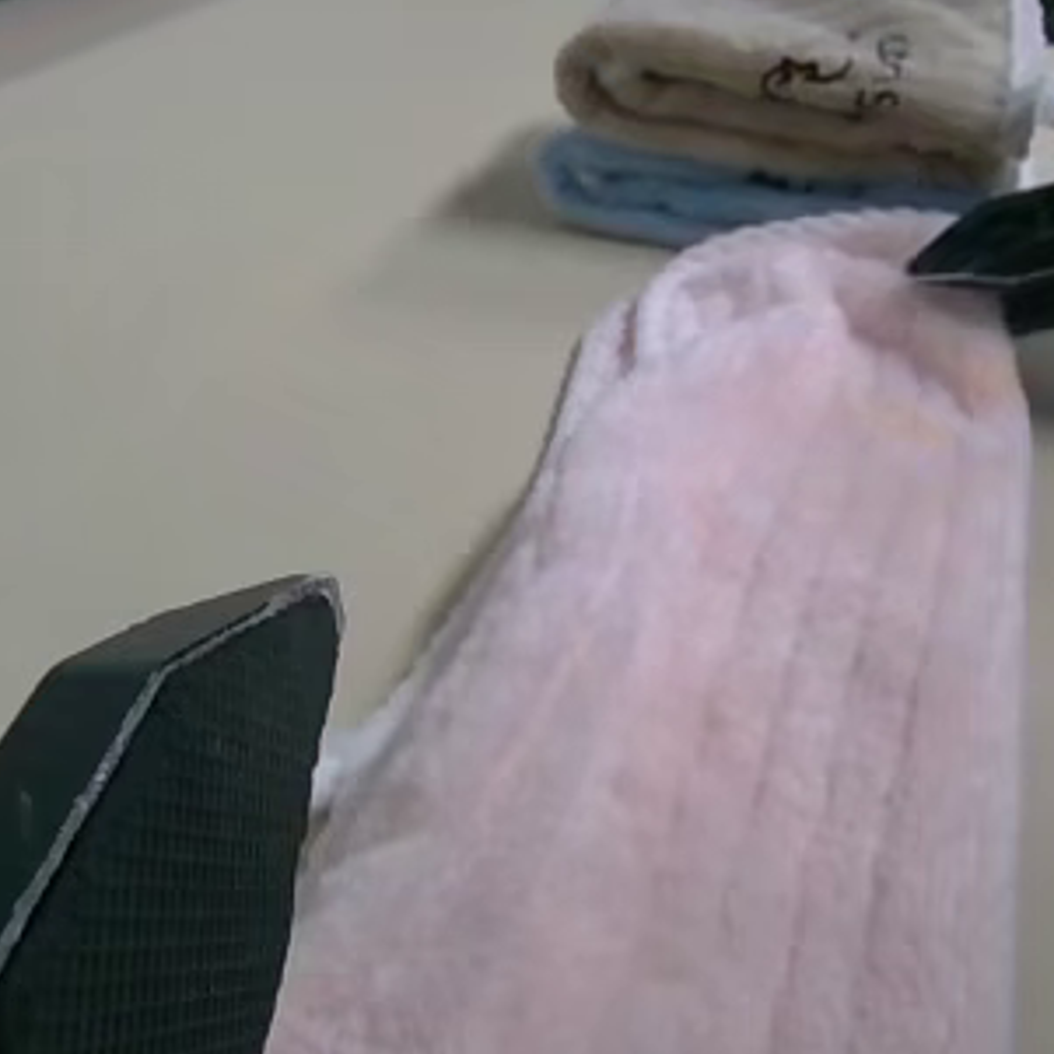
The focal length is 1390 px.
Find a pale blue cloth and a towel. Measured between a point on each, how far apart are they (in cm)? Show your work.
Pale blue cloth: pixel (611, 190), depth: about 47.2 cm
Towel: pixel (642, 1041), depth: about 19.1 cm
Gap in the image plane: about 18.3 cm
Depth gap = 47.2 - 19.1 = 28.1 cm
Distance = sqrt(gap in the image plane^2 + depth gap^2) = sqrt(18.3^2 + 28.1^2) = 33.5 cm
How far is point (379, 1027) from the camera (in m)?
0.18
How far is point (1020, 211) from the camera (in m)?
0.38
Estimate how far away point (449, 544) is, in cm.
31.0
